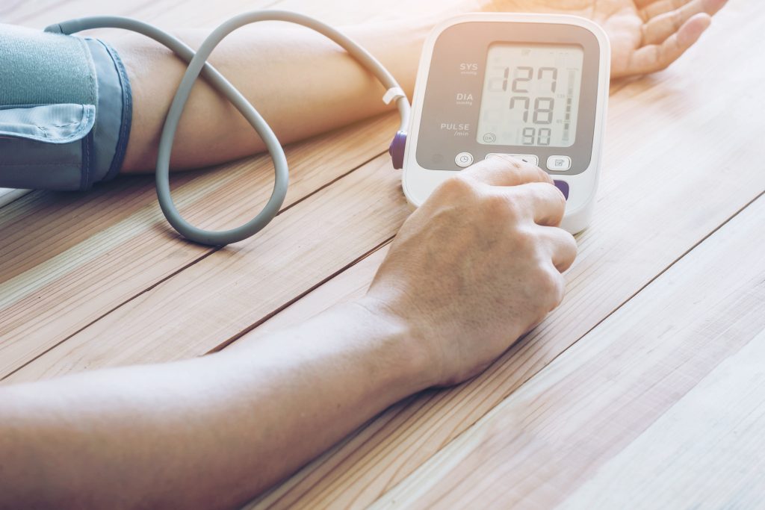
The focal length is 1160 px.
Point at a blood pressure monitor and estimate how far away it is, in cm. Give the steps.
Pixel: (511, 103)
Edges: (413, 114), (607, 92)
Size in pixels = √((607 - 413)² + (114 - 92)²) = 195 px
True size ≈ 11.3 cm
Depth = focal length · true size / size in pixels = 1160 · 11.3 / 195 = 67.2 cm
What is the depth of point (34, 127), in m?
0.650
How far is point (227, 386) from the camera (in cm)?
51.6
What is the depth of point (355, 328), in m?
0.549
